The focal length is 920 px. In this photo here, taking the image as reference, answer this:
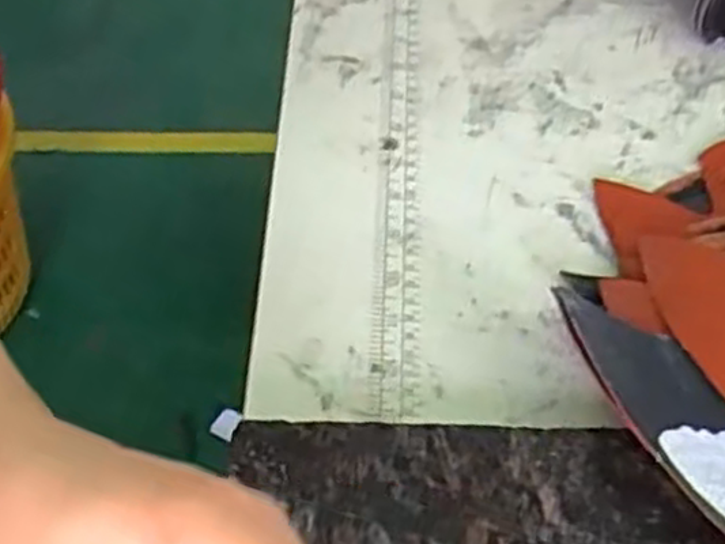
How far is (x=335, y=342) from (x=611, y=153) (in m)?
0.19

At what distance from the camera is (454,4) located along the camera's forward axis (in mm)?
579

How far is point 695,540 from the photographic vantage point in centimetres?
32.9

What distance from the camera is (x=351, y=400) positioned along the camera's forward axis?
1.302 ft

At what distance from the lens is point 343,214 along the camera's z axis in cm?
46.9

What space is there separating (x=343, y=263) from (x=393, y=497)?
0.447 ft

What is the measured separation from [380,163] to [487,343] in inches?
4.89

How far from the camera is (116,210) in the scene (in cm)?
162.2

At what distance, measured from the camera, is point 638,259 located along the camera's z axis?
429 millimetres

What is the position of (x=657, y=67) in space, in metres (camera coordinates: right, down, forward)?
(0.167, -0.114, 0.533)

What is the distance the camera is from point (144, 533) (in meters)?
0.21

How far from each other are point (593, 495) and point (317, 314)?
0.15 meters

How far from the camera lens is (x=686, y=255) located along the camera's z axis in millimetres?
424

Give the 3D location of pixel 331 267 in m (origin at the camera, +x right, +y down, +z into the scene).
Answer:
(-0.015, -0.001, 0.444)

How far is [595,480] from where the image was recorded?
1.146 ft

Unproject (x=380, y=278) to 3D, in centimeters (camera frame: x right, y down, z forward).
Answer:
(0.9, 0.4, 44.5)
